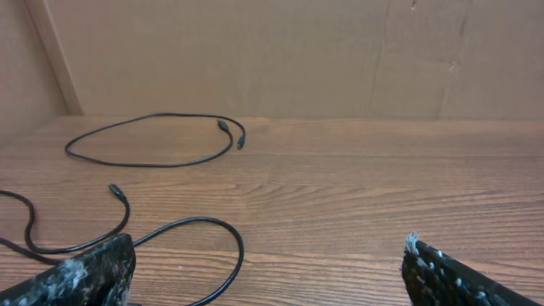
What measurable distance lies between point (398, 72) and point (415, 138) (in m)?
0.143

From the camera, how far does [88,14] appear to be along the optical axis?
0.539m

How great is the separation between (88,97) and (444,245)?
73.6 centimetres

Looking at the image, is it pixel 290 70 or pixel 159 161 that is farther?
pixel 290 70

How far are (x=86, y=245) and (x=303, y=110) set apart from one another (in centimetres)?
45.7

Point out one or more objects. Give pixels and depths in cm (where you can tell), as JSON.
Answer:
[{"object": "closed-loop cable", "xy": [146, 162]}, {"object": "tan cardboard wall", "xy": [297, 59], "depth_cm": 55.7}, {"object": "wavy cable run", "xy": [200, 220]}]

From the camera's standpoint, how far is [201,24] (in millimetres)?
535

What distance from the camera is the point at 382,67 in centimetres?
55.5

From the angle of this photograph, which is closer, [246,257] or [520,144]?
[246,257]

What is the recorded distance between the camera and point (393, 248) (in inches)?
11.87

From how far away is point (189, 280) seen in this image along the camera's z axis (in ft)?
0.894

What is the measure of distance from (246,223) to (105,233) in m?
0.170

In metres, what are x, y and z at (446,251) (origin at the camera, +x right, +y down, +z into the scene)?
(0.189, 0.106, 0.297)

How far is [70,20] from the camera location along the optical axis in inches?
21.53

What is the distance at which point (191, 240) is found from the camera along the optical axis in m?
0.317

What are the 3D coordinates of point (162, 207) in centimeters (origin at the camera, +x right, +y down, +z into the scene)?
(-14.7, 7.2, 36.8)

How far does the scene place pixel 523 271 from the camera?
0.897 feet

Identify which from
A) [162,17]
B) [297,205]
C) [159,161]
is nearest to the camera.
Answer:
[297,205]
